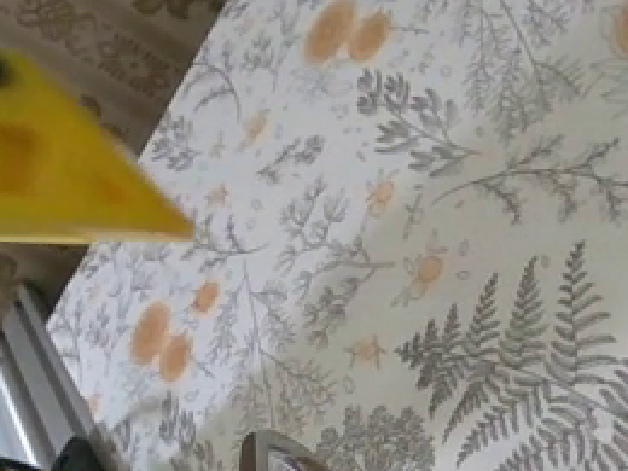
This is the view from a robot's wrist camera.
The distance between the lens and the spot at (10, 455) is 25.1 inches.
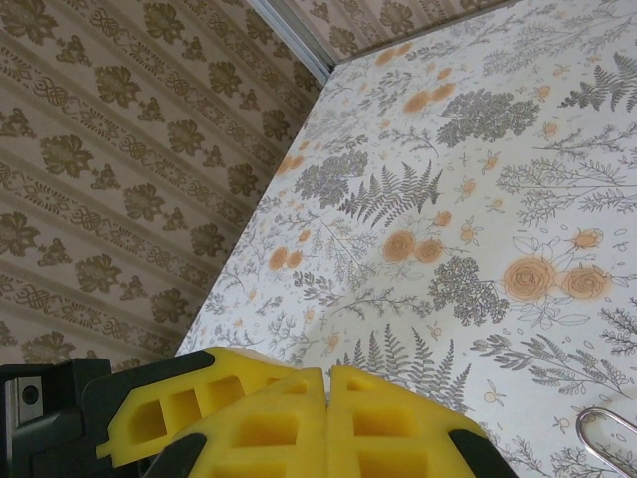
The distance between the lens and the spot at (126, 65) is 25.2 inches.
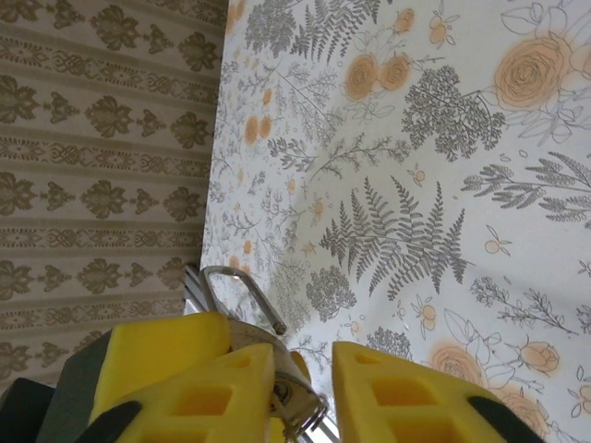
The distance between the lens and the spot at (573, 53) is 7.5 inches.
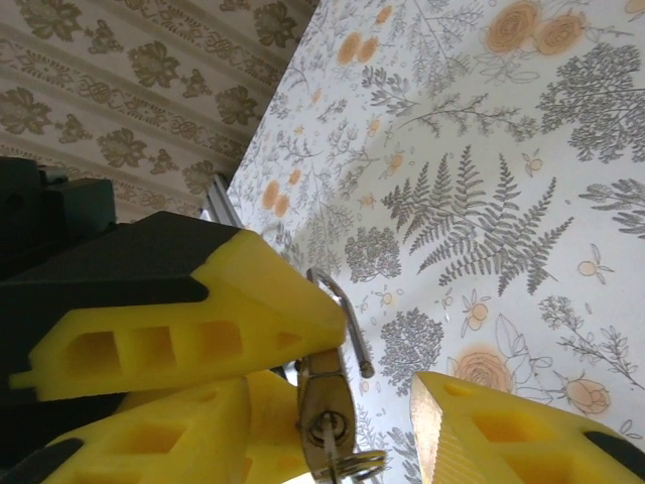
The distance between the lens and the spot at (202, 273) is 3.1 inches.
